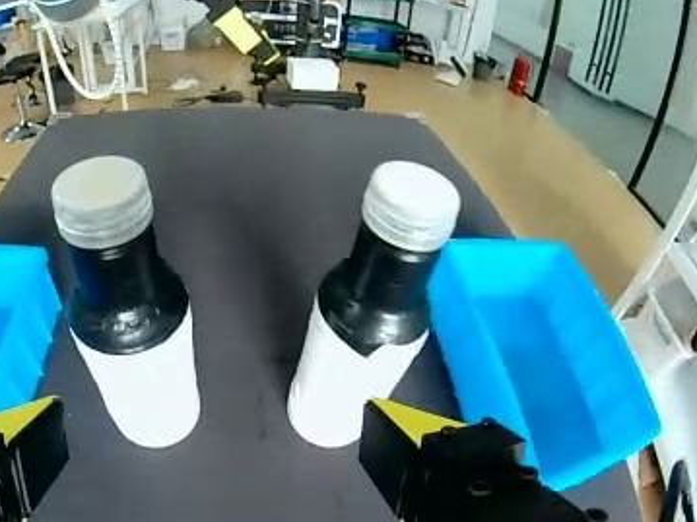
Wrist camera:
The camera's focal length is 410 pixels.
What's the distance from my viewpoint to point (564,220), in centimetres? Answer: I'd say 220.7 centimetres.
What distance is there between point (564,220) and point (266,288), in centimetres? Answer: ~231.2 centimetres
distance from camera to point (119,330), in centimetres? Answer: I'd estimate 15.8 centimetres.
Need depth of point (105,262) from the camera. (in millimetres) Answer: Maybe 138 millimetres.
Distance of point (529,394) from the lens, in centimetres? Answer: 34.2 centimetres or so.
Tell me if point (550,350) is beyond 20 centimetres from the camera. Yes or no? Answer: Yes
